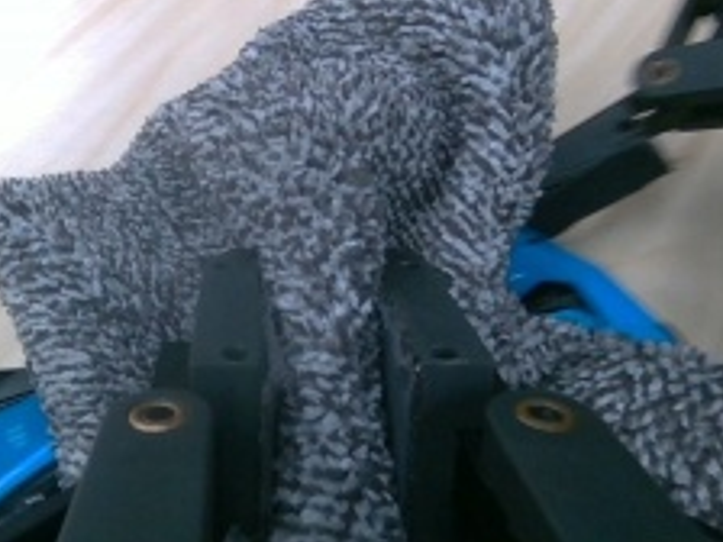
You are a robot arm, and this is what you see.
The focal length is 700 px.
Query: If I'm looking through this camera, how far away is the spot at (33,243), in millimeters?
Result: 93 millimetres
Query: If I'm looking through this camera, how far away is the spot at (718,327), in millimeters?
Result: 169 millimetres
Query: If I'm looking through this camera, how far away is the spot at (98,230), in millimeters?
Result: 97 millimetres
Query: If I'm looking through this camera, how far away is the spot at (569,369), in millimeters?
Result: 99 millimetres
